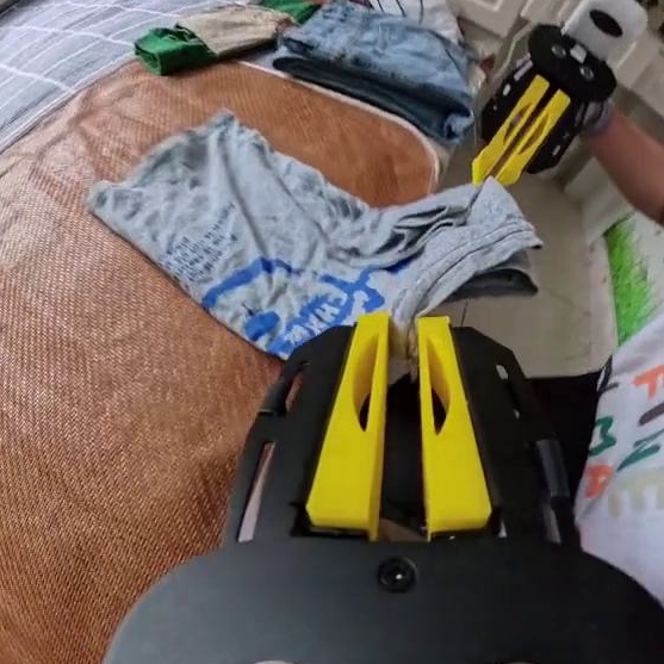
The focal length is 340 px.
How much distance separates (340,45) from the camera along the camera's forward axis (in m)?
0.79

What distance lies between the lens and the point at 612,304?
1.84m

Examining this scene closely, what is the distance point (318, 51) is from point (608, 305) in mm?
2402

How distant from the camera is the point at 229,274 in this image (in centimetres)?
56.6

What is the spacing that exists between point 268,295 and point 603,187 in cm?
326.8

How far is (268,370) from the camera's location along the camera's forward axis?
521mm

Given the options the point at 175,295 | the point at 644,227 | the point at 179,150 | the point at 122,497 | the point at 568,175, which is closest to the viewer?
the point at 122,497

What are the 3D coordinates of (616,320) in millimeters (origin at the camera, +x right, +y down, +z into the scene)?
(1945, -68, 1763)

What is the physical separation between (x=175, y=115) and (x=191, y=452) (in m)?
0.80

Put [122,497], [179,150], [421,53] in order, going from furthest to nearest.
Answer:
[421,53] → [179,150] → [122,497]

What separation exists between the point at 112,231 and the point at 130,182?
0.13 metres

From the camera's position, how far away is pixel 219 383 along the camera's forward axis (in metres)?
0.50

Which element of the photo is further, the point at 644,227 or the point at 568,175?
the point at 568,175

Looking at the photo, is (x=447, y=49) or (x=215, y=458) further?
(x=447, y=49)

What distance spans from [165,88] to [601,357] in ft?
8.71

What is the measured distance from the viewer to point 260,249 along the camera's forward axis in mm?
590

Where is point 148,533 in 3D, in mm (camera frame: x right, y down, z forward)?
(-266, 274, 389)

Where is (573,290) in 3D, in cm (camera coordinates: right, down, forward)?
(179.1, -30.8, 206.1)

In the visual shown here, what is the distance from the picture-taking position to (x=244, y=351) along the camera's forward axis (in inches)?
20.86

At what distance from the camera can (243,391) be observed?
19.74 inches

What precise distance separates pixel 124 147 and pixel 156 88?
28.0 cm

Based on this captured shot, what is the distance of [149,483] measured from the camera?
0.42m

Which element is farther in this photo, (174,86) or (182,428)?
(174,86)
